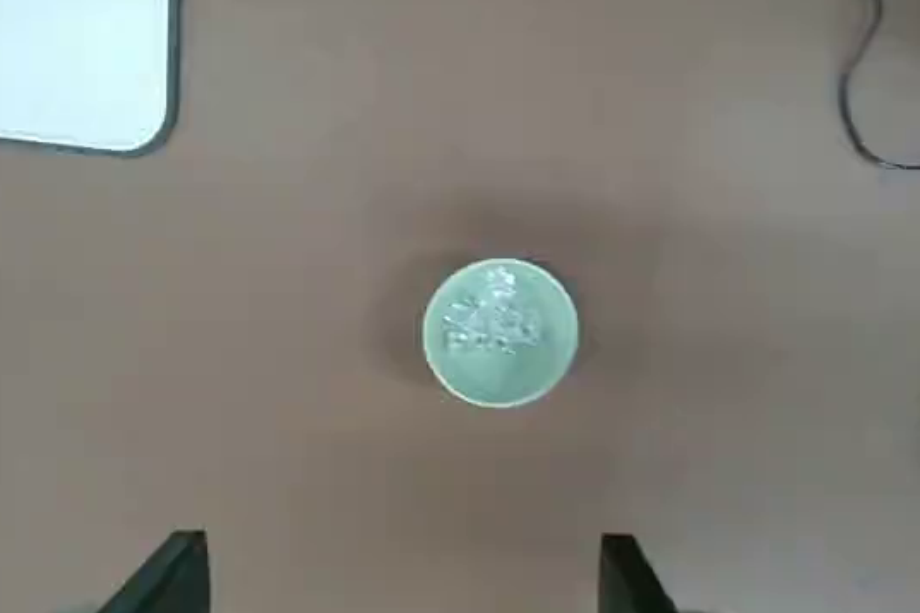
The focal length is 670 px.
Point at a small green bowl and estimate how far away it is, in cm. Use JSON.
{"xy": [487, 379], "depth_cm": 56.1}
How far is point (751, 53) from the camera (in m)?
0.527
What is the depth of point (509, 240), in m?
0.555
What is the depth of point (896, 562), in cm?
65.0
